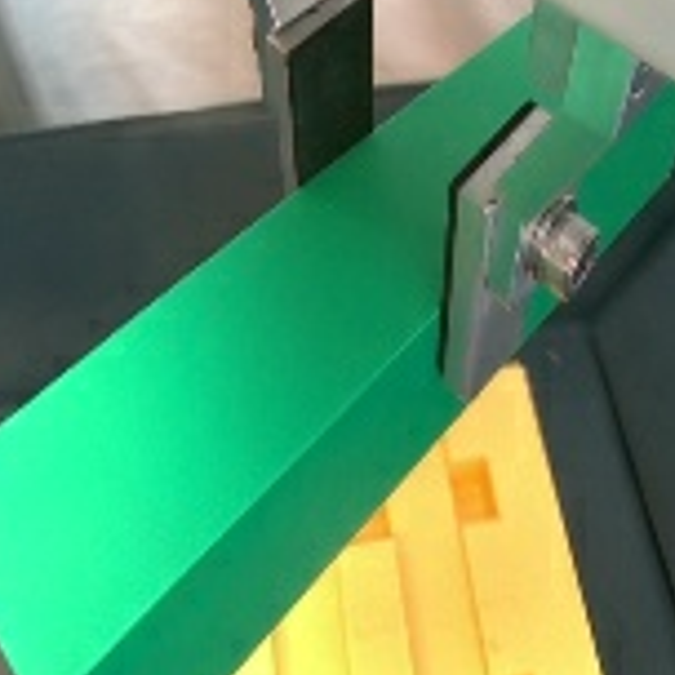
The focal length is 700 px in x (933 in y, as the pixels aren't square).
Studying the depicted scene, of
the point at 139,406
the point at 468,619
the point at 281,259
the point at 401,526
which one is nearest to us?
the point at 139,406

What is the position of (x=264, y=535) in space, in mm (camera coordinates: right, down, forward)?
(-13, 26, 121)

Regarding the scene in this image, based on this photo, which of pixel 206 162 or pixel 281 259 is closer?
pixel 281 259

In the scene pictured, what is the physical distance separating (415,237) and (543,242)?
0.128 ft

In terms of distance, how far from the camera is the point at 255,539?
119 millimetres

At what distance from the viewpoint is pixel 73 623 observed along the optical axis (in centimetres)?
10.4

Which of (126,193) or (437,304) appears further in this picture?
(126,193)

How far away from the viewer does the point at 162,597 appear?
106 mm

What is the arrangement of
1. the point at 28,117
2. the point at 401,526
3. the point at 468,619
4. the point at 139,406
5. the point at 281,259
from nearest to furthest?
the point at 139,406
the point at 281,259
the point at 468,619
the point at 401,526
the point at 28,117

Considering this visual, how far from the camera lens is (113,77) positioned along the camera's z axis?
0.53 m

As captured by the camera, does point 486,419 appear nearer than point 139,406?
No

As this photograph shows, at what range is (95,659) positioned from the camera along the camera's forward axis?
0.10m

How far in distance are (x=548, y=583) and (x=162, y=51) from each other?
15.24 inches

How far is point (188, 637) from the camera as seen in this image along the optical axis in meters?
0.12

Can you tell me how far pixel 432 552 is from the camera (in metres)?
0.40

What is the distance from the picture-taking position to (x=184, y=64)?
0.53m

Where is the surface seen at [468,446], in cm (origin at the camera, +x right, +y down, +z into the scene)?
(8.0, 5.0, 41.8)

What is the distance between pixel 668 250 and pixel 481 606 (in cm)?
24.6

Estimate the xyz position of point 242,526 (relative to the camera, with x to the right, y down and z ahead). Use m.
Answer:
(-0.016, 0.024, 0.115)

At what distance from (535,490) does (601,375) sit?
0.14 meters

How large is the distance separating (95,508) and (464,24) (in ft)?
1.47

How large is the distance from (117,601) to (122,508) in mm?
13

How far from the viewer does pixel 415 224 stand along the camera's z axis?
154mm
